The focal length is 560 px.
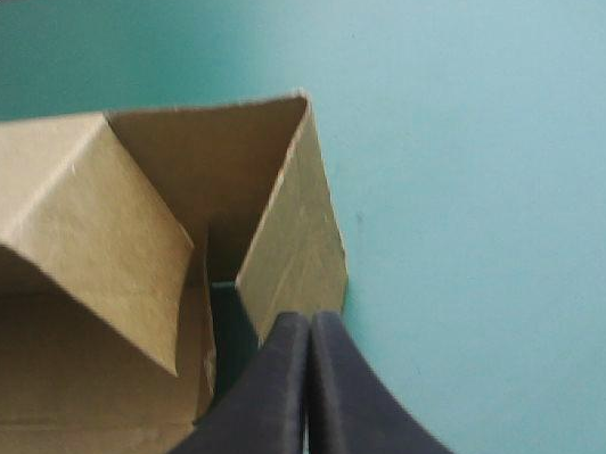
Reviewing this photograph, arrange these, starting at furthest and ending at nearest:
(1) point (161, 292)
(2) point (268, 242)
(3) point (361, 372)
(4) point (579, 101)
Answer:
(4) point (579, 101), (1) point (161, 292), (2) point (268, 242), (3) point (361, 372)

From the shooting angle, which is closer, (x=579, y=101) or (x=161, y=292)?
(x=161, y=292)

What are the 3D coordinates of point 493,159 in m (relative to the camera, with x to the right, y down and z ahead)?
(0.153, -0.054, 0.450)

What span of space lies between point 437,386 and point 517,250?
116 mm

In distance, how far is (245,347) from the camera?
1.302ft

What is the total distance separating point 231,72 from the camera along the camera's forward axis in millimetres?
550

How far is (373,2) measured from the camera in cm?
57.7

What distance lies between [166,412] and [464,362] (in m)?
0.20

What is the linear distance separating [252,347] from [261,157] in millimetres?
150

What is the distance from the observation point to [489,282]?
0.40m

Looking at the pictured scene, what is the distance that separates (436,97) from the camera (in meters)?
0.50

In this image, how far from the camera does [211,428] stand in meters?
0.08

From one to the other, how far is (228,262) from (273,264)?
0.15 meters

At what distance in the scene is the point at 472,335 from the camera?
378mm

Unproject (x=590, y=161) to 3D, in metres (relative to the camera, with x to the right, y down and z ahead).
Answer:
(0.222, -0.051, 0.438)

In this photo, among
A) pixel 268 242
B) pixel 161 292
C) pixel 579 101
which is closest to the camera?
pixel 268 242

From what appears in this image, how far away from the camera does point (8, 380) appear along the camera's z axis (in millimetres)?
399

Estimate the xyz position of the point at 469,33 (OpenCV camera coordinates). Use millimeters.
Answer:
(159, -184, 532)

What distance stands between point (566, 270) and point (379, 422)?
35.8 centimetres

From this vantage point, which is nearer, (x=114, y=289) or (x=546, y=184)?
(x=114, y=289)

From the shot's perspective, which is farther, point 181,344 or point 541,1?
point 541,1

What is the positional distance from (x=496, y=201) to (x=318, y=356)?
14.30 inches

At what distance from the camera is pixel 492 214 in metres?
0.42
